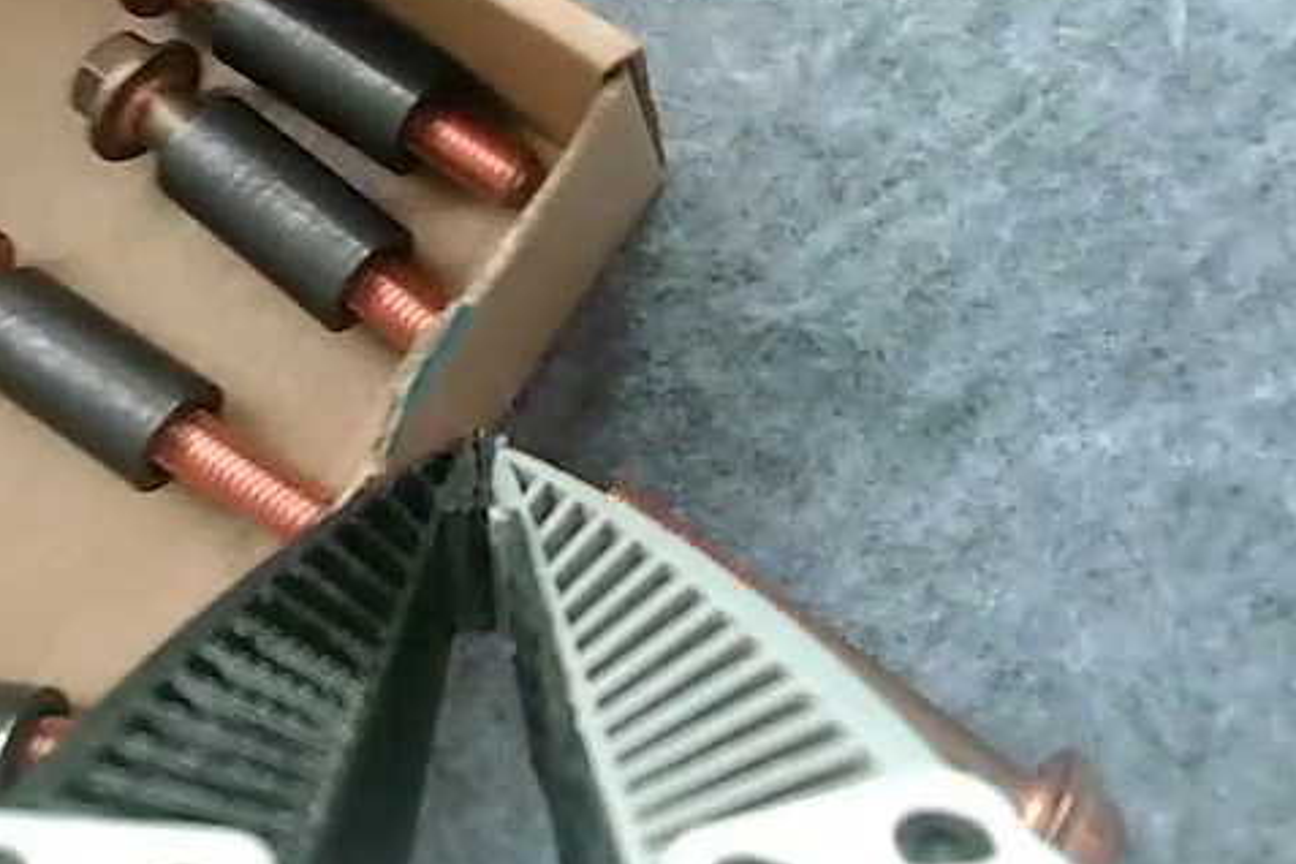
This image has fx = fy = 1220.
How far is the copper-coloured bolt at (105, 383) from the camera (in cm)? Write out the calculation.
True size ≈ 1.6 cm
Endpoints: (73, 438), (135, 336)
Size in pixels = √((135 − 73)² + (438 − 336)²) = 119 px
Distance = focal length × true size / size in pixels = 1220 × 1.6 / 119 = 16.4 cm
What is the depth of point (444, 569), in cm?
11.7
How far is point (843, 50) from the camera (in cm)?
17.8
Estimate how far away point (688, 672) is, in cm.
9.4
